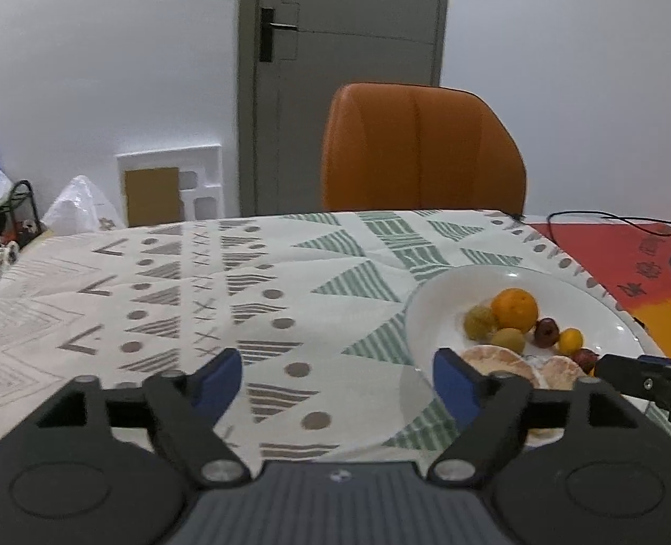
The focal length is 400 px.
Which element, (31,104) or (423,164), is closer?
(423,164)

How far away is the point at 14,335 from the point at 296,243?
32.0 centimetres

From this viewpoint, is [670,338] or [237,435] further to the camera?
[670,338]

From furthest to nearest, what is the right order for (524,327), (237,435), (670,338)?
(670,338), (524,327), (237,435)

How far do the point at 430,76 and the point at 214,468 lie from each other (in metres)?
1.859

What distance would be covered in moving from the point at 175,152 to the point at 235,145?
258 mm

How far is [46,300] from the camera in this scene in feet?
1.071

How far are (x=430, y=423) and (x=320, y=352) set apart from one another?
100 millimetres

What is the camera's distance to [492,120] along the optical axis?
2.596 feet

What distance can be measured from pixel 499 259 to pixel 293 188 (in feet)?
4.602

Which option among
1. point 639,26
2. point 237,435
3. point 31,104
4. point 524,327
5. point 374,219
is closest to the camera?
point 237,435

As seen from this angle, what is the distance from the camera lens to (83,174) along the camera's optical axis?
145.8cm

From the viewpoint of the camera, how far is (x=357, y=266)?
1.341 ft

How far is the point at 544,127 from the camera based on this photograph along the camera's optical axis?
106.5 centimetres

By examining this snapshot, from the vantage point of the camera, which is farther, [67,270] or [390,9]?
[390,9]

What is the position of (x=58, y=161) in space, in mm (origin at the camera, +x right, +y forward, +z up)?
(-1234, 1397, 482)

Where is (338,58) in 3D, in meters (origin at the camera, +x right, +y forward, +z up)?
(0.013, 1.490, 0.894)

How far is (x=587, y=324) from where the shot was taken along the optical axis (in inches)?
12.03

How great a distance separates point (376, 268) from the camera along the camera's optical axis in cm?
40.5

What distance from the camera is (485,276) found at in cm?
34.6

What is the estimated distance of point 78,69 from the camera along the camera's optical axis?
1.229 m

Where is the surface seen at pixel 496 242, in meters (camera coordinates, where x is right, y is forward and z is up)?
(0.207, 0.480, 0.038)

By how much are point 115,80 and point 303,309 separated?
1541 mm
